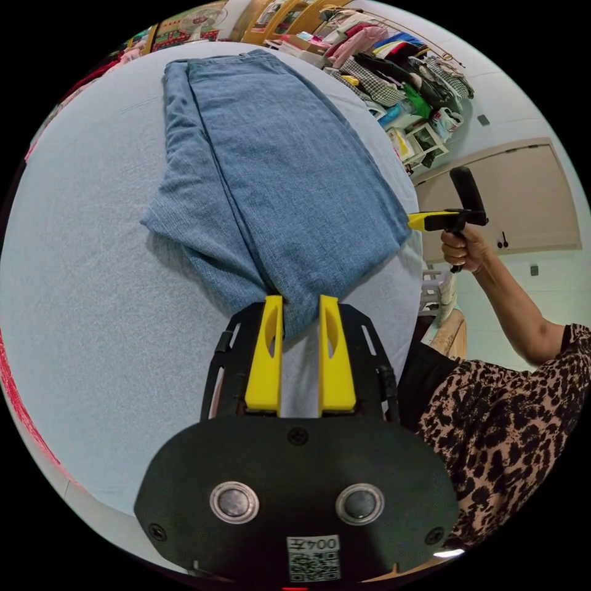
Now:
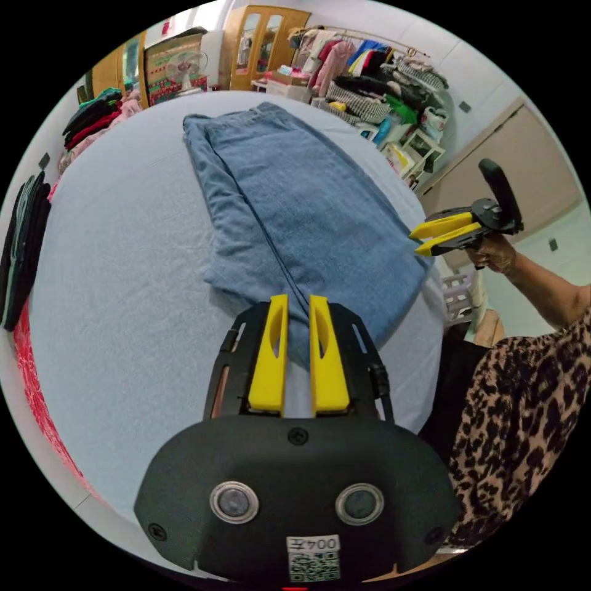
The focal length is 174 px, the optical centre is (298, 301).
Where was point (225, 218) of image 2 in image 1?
[178, 149]
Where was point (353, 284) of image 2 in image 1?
[323, 243]
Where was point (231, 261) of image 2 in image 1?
[173, 199]
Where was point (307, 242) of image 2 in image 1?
[273, 186]
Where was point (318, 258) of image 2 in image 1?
[284, 206]
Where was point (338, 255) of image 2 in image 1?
[310, 207]
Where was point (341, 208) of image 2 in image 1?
[324, 158]
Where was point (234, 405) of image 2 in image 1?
on the gripper
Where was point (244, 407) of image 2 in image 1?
on the gripper
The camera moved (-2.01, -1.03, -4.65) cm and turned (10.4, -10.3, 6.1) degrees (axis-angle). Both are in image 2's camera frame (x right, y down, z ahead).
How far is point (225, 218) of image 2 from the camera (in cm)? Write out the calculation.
Match in image 1: (178, 149)
Lens distortion: too large to triangulate
Depth ≈ 20.3 cm
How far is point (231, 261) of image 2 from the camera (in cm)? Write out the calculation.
Match in image 1: (173, 199)
Lens distortion: too large to triangulate
Depth ≈ 19.6 cm
